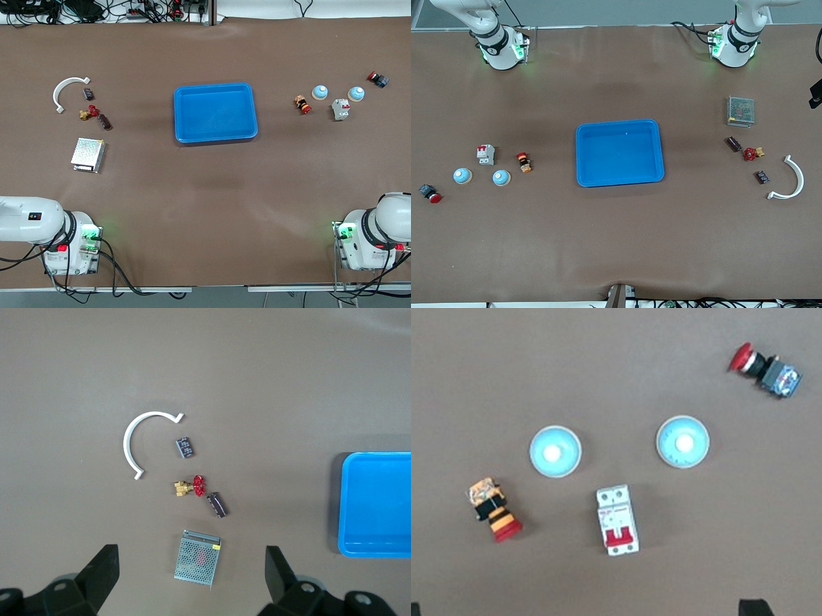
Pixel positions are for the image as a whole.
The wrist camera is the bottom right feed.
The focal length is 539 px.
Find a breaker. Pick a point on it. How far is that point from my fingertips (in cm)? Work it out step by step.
Where the fingertips would meet: at (580, 611), depth ≈ 16.4 cm
Breaker: at (615, 519), depth ≈ 61.3 cm
Forward = object depth - fingertip depth = 61.3 - 16.4 = 44.9 cm
Right of the fingertips ≈ 1.1 cm
Down from the fingertips ≈ 5.9 cm
Straight-line distance = √(forward² + right² + down²) = √(44.9² + 1.1² + 5.9²) = 45.3 cm
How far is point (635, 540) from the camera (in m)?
0.61
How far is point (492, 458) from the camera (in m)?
0.68
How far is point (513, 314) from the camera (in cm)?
68.1
